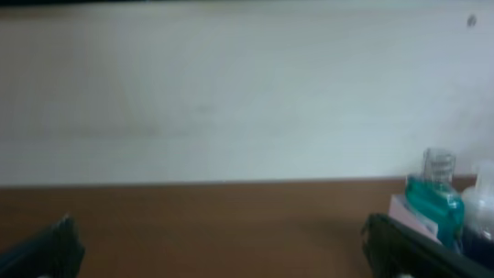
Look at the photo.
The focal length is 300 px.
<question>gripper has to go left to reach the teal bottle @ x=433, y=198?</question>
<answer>No.</answer>
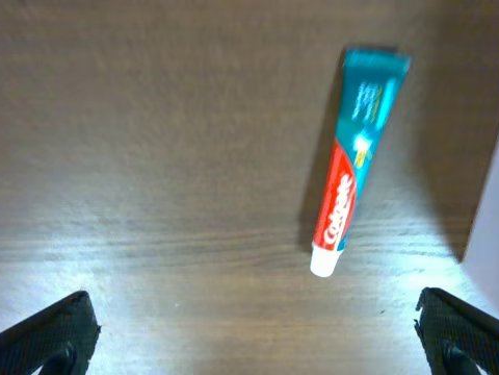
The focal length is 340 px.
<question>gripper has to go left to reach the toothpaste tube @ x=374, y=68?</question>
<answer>No.</answer>
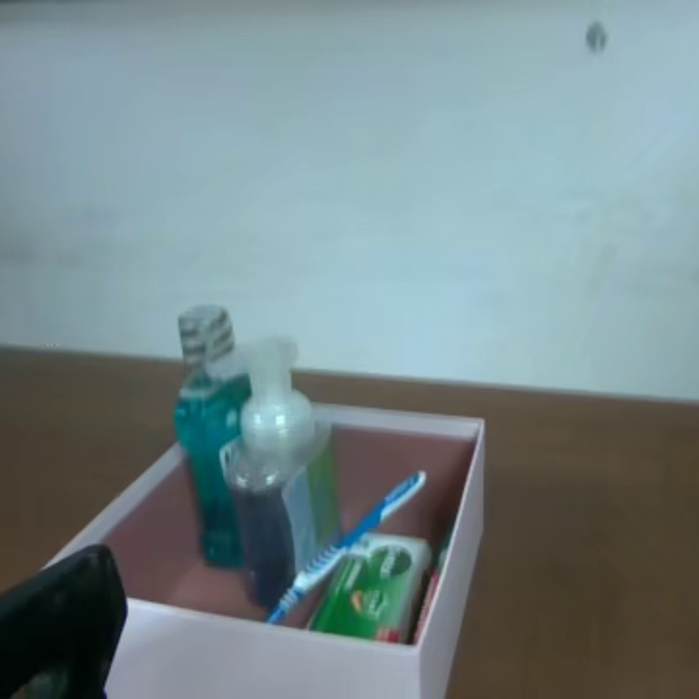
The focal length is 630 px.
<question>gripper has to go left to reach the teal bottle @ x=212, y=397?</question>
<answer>Yes.</answer>
